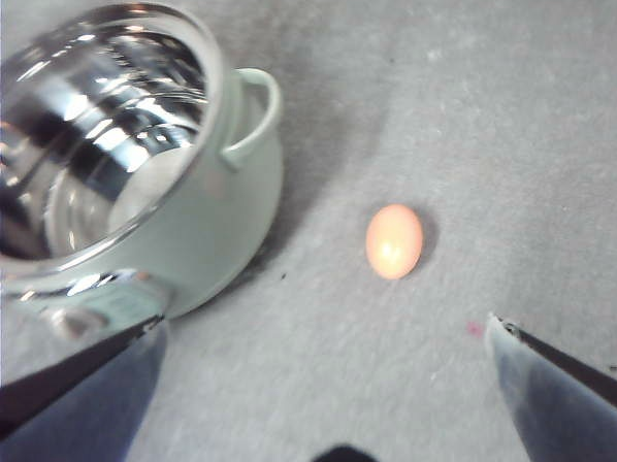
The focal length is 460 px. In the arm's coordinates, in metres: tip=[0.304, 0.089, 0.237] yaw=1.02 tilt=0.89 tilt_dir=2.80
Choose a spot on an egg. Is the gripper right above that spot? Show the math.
Egg: at (394, 240)
Where the gripper would land: (410, 421)
Offset right in the picture ≈ 0.000 m
Offset up in the picture ≈ 0.119 m
Picture right, in the arm's axes = (cos(yaw), sin(yaw)) = (cos(1.02), sin(1.02)) = (0.523, 0.852)
Picture up, in the arm's axes = (-sin(yaw), cos(yaw)) = (-0.852, 0.523)
Move = offset right · picture right + offset up · picture up = 0.000 · (0.523, 0.852) + 0.119 · (-0.852, 0.523) = (-0.101, 0.062) m
Goal = tip + move = (0.304, 0.089) + (-0.101, 0.062) = (0.203, 0.151) m
Distance to move = √((-0.101)² + 0.062²) = 0.119 m
Lined up (within 0.02 m)? 0.119 ≥ 0.02, so no
